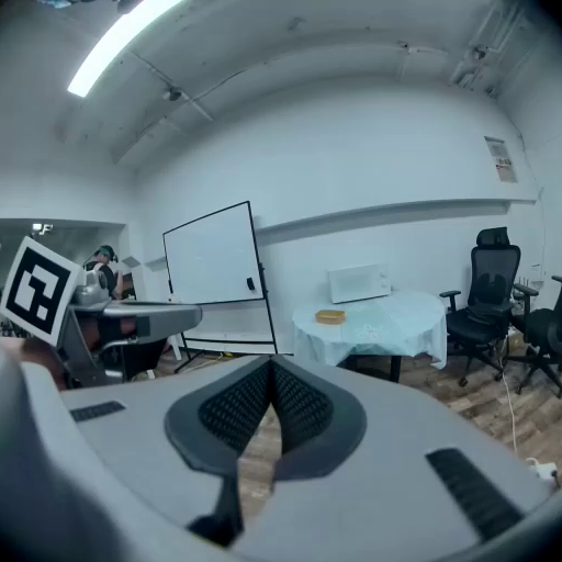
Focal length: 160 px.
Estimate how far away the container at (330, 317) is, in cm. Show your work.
True span ≈ 16.6 cm
Edges: (315, 317), (345, 317)
Span in pixels = 345 − 315 = 30 px
Depth = focal length × true span / span in pixels = 160 × 16.6 / 30 = 88.5 cm
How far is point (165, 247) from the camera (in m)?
1.767
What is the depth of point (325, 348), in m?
0.715
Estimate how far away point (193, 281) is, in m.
1.684
